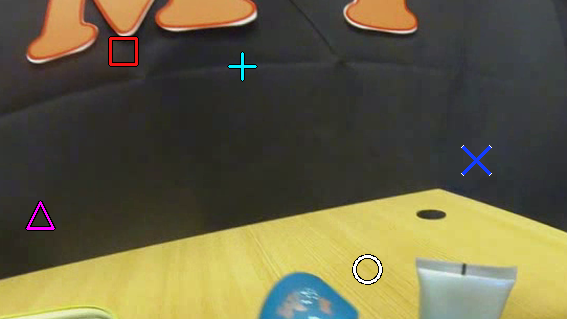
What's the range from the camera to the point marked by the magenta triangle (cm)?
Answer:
48
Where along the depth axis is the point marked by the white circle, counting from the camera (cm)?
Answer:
39
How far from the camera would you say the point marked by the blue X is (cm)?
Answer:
66
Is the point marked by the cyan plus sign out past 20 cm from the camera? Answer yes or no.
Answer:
yes
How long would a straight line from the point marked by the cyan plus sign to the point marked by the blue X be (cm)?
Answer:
53
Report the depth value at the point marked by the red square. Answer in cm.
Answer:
47
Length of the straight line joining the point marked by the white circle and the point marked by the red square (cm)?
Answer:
51
